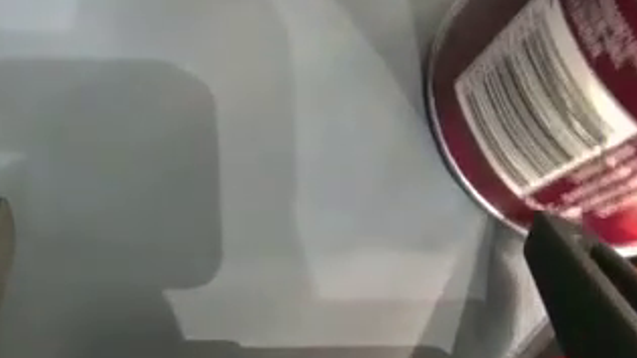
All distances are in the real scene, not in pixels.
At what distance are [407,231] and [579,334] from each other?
0.039 meters

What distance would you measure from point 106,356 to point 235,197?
41 mm

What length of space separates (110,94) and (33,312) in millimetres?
49

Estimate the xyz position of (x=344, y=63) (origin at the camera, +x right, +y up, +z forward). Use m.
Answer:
(0.005, 0.024, 0.150)

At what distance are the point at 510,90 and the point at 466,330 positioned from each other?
4.7 centimetres

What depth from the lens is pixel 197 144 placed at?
0.138 metres

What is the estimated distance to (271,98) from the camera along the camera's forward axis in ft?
0.475

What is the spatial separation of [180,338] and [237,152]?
0.132 ft

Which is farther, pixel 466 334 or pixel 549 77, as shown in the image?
pixel 466 334

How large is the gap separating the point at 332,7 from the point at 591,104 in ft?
0.218

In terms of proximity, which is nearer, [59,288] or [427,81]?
[59,288]

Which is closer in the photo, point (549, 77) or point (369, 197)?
point (549, 77)

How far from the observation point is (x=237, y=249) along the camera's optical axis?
0.132 meters

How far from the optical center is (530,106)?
11.7 cm

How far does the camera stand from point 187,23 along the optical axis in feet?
0.484

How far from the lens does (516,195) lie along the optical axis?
133 mm

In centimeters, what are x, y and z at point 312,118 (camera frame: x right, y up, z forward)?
(-0.2, 1.2, 14.5)

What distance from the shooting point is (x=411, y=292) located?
0.135m

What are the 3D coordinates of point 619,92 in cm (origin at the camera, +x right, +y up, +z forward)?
(4.2, 1.2, 10.2)

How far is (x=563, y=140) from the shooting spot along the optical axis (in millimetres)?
115

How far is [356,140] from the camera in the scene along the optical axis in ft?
0.473
